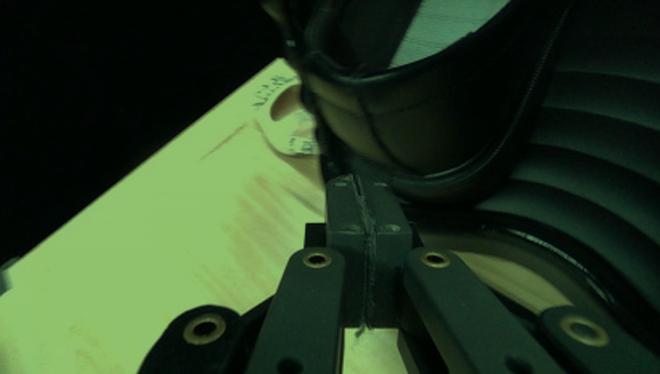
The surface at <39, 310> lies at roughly 343mm from the camera.
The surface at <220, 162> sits 406mm from the camera.
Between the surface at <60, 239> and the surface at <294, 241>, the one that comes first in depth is the surface at <294, 241>.
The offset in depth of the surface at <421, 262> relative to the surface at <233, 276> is -232mm.
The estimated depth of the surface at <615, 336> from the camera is 54mm.
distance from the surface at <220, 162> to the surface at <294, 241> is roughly 156mm
